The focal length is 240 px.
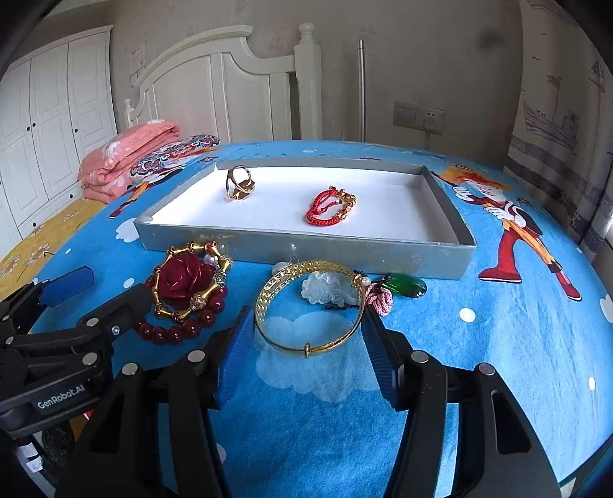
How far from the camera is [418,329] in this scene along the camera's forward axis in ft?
0.42

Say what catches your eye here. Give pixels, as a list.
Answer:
- gold ring [240, 184]

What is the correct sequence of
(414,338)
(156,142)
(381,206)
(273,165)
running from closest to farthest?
(414,338) → (381,206) → (273,165) → (156,142)

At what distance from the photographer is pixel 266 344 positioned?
4.97 inches

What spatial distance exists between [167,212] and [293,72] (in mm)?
780

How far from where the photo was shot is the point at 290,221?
0.22m

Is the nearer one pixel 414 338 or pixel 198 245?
pixel 414 338

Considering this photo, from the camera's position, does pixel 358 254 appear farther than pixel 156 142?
No

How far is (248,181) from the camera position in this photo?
0.27 m

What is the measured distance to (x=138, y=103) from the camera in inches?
42.47

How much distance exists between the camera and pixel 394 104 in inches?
25.94

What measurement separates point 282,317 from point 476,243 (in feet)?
0.46

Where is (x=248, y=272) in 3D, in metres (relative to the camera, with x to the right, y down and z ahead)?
(-0.045, 0.014, 0.174)

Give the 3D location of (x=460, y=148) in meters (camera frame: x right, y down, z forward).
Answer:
(0.528, -0.364, 0.637)

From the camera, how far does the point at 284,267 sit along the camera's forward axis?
0.16m

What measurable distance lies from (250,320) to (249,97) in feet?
3.28

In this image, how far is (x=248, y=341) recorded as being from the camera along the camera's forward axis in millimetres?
103

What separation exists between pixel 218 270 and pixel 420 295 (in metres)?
0.14
